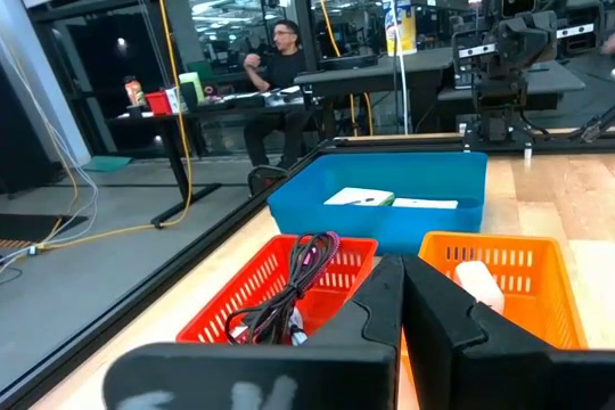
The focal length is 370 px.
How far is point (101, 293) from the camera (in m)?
1.96
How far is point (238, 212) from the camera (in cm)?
56.2
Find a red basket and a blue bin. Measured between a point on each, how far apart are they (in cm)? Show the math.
Red basket: pixel (257, 283), depth ≈ 34.9 cm
Blue bin: pixel (433, 175), depth ≈ 54.1 cm
Offset across the image ≈ 23.8 cm
Depth offset = 54.1 − 34.9 = 19.2 cm
Straight-line distance = √(offset across the image² + depth offset²) = √(23.8² + 19.2²) = 30.6 cm
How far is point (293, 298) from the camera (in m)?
0.31
